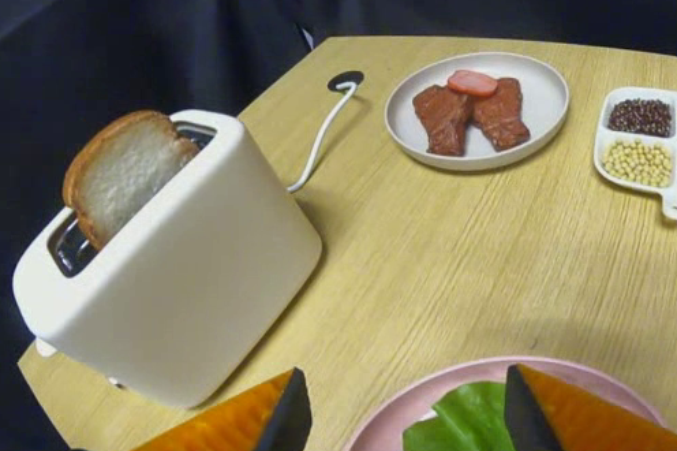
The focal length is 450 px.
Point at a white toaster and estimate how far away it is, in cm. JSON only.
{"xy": [157, 308], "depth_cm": 25.2}
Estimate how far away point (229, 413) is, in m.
0.11
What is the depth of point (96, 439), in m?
0.29
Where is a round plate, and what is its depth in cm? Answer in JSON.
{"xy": [504, 64], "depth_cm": 53.1}
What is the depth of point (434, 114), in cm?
48.1
